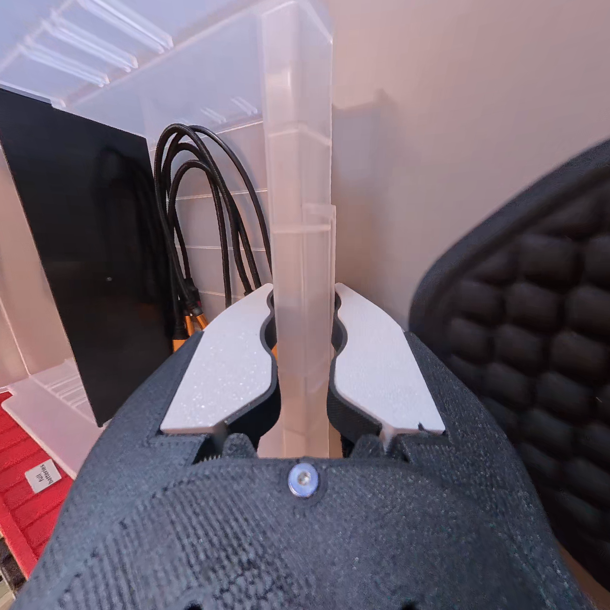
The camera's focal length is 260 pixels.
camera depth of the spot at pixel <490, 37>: 9.0 centimetres.
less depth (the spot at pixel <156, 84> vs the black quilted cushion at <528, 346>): The black quilted cushion at <528, 346>.
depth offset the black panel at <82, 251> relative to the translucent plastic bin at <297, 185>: 7.2 centimetres.
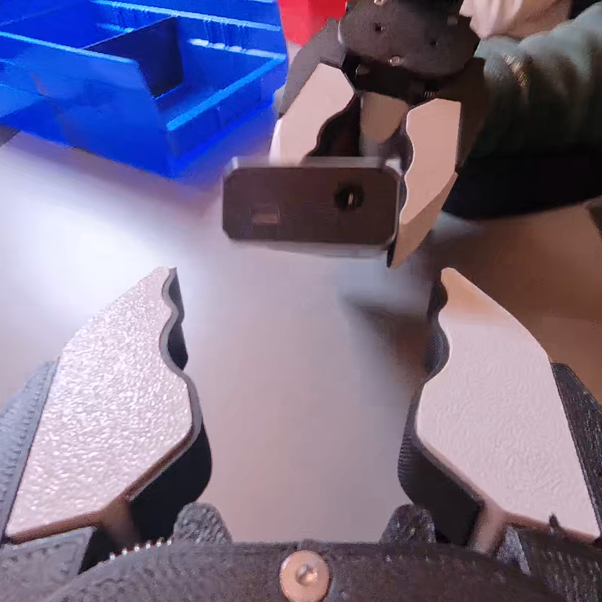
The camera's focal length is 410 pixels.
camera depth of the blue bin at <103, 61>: 30.8 centimetres.
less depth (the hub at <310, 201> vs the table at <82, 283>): The hub.
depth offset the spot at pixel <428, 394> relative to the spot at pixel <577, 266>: -22.2 centimetres.
